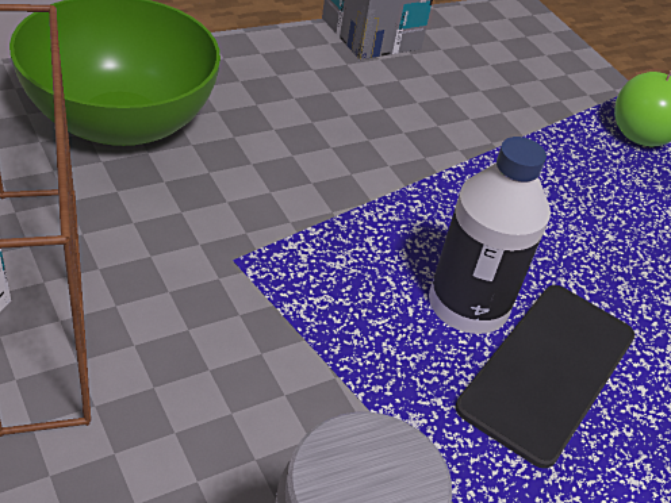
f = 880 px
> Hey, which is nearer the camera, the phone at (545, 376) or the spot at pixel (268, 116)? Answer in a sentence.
Between the phone at (545, 376) and the spot at pixel (268, 116), the one that comes first in depth is the phone at (545, 376).
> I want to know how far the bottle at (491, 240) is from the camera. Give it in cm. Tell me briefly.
The scene depth at the bottle at (491, 240) is 57.7 cm.
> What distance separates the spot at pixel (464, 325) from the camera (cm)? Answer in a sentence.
In this image, the depth of the spot at pixel (464, 325) is roughly 63.6 cm.
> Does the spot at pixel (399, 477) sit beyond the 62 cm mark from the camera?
No
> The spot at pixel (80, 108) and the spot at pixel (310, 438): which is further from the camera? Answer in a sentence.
Looking at the spot at pixel (80, 108) and the spot at pixel (310, 438), the one further back is the spot at pixel (80, 108).
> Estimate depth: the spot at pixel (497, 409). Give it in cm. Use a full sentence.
The distance from the camera to the spot at pixel (497, 409) comes out to 58.4 cm.
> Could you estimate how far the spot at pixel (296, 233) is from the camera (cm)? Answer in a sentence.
Relative to the camera, the spot at pixel (296, 233) sits at a depth of 69.1 cm.
